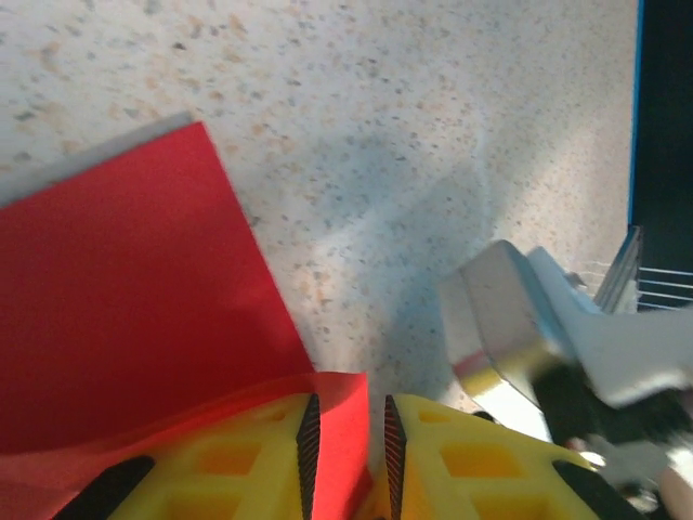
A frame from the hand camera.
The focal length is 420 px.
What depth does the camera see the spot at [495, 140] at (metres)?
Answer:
Looks like 0.204 metres.
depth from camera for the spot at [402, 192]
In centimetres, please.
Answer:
Around 15.4 centimetres.
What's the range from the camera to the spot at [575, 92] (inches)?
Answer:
Roughly 11.2 inches from the viewpoint.
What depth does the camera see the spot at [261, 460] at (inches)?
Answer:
About 2.5 inches.
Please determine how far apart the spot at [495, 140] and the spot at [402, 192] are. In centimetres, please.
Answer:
That's roughly 7.9 centimetres.
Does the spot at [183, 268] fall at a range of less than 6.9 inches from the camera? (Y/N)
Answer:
Y
